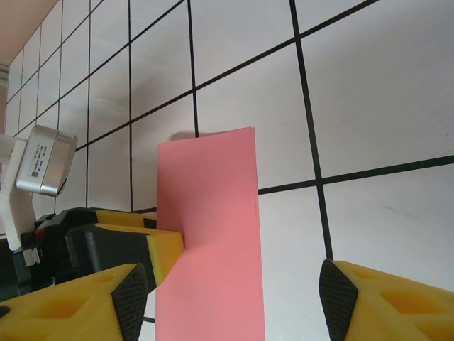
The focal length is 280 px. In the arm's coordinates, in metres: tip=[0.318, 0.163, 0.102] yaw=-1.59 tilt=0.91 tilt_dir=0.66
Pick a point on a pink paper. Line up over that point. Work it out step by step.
Pink paper: pixel (210, 296)
Going straight down, the gripper lands at: (331, 255)
Offset right in the picture ≈ -0.095 m
Offset up in the picture ≈ -0.035 m
Picture right, in the arm's axes = (cos(yaw), sin(yaw)) = (cos(-1.59), sin(-1.59)) = (-0.019, -1.000)
Picture up, in the arm's axes = (-sin(yaw), cos(yaw)) = (1.000, -0.019)
Move = offset right · picture right + offset up · picture up = -0.095 · (-0.019, -1.000) + (-0.035) · (1.000, -0.019) = (-0.033, 0.096) m
Goal = tip + move = (0.318, 0.163) + (-0.033, 0.096) = (0.285, 0.259) m
Length of the move = √((-0.033)² + 0.096²) = 0.102 m
Lined up already (within 0.02 m)? 0.102 ≥ 0.02, so no
